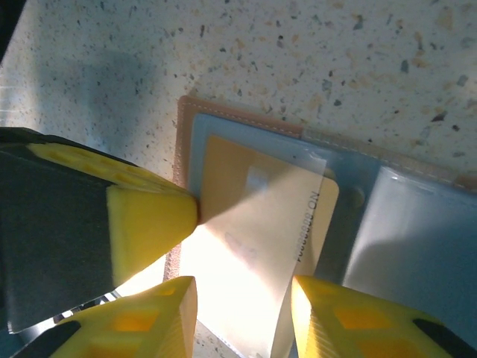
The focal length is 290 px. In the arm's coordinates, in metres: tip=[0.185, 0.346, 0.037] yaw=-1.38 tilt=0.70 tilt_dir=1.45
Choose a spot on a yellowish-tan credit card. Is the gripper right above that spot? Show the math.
Yellowish-tan credit card: at (261, 202)
Where the gripper would land: (269, 270)
Offset right in the picture ≈ -0.003 m
Offset up in the picture ≈ 0.024 m
Picture right, in the arm's axes = (cos(yaw), sin(yaw)) = (cos(-1.38), sin(-1.38)) = (0.190, -0.982)
Picture up, in the arm's axes = (-sin(yaw), cos(yaw)) = (0.982, 0.190)
Move = offset right × picture right + offset up × picture up = -0.003 × (0.190, -0.982) + 0.024 × (0.982, 0.190) = (0.023, 0.008) m
New position = tip + move = (0.185, 0.346) + (0.023, 0.008) = (0.208, 0.354) m
Length of the move = √(0.023² + 0.008²) = 0.024 m
Lined up (within 0.02 m)? 0.024 ≥ 0.02, so no
